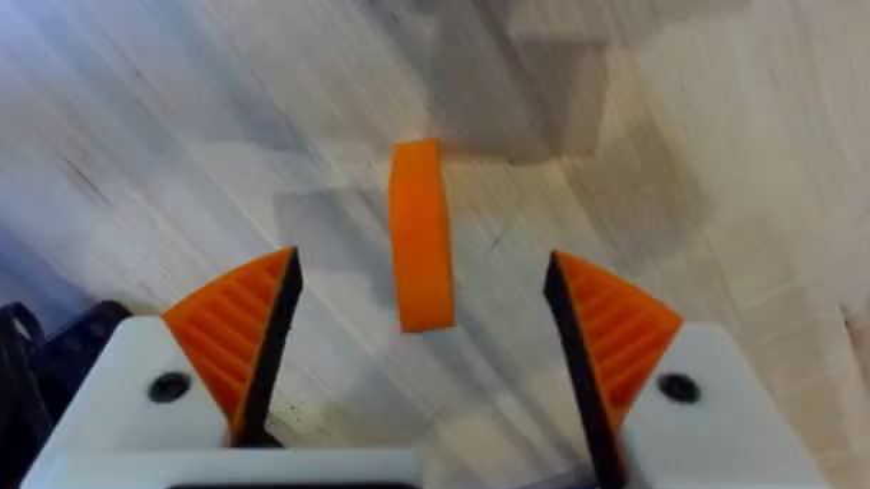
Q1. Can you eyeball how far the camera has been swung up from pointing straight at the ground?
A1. 30°.

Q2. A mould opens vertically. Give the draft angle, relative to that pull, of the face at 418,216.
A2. 40°.

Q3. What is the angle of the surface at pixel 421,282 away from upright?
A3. 61°.

